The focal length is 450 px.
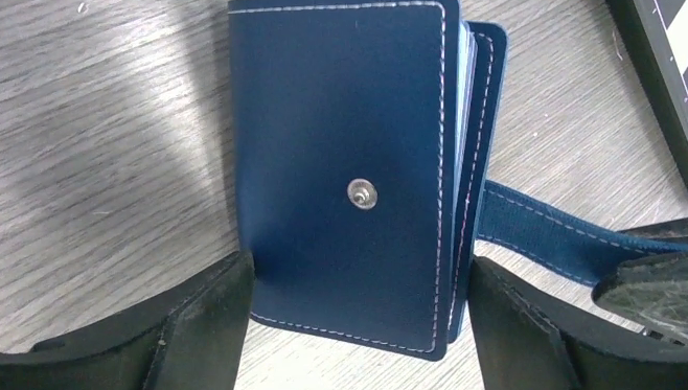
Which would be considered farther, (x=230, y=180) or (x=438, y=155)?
(x=230, y=180)

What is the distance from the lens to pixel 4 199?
12.6 cm

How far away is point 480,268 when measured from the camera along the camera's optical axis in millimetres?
128

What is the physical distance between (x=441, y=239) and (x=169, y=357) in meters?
0.072

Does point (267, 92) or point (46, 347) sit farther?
point (267, 92)

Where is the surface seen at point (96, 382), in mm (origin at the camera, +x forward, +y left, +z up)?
(64, 35, -26)

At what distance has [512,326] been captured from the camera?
10.0 centimetres

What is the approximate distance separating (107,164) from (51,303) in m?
0.045

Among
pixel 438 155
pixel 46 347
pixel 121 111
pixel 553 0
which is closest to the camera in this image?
pixel 46 347

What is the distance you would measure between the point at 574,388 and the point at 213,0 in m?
0.138

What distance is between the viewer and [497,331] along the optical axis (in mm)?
112

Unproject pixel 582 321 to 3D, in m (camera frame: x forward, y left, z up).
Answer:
(0.084, -0.046, -0.024)

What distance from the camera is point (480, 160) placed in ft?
0.392

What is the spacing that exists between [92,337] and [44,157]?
0.236 feet

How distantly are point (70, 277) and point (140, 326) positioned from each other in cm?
7.0

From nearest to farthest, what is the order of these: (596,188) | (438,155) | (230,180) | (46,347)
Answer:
1. (46,347)
2. (438,155)
3. (230,180)
4. (596,188)

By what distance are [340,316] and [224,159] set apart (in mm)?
65

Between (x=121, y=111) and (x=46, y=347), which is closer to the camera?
(x=46, y=347)

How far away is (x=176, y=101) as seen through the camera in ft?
0.464

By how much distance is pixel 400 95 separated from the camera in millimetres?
112

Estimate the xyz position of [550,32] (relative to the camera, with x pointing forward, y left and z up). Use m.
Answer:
(0.217, -0.101, 0.079)

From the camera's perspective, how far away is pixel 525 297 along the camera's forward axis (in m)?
0.097

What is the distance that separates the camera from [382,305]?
0.450ft
